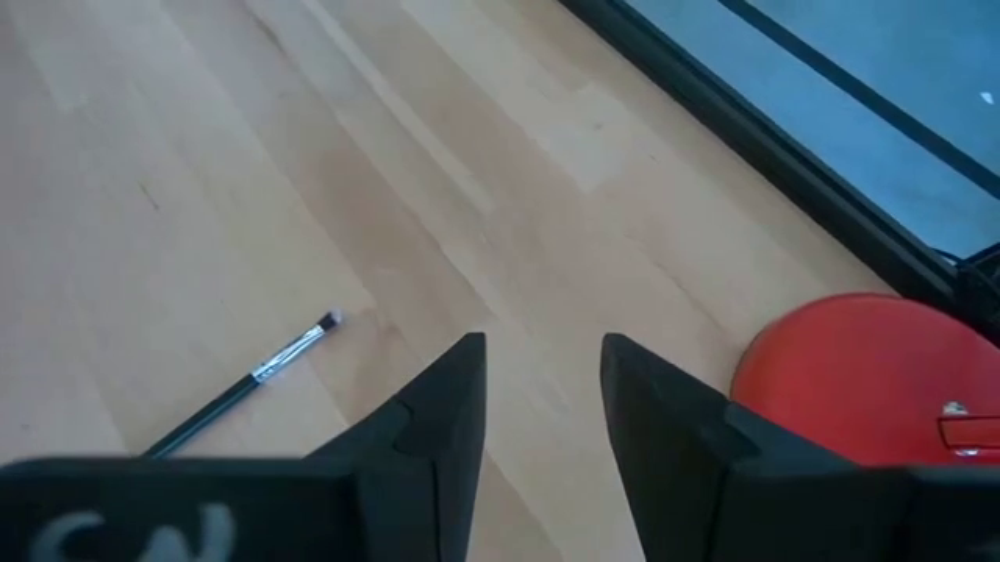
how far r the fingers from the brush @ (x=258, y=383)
Approximately 20.9 centimetres.

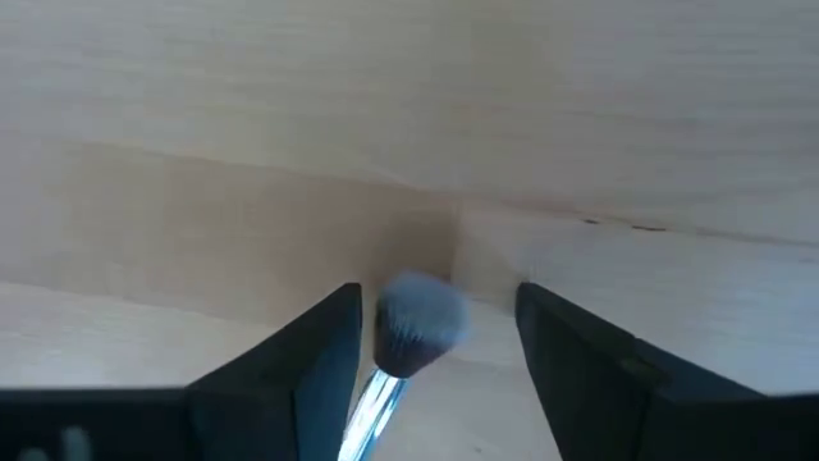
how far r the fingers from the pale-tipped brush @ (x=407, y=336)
Approximately 1.4 centimetres.

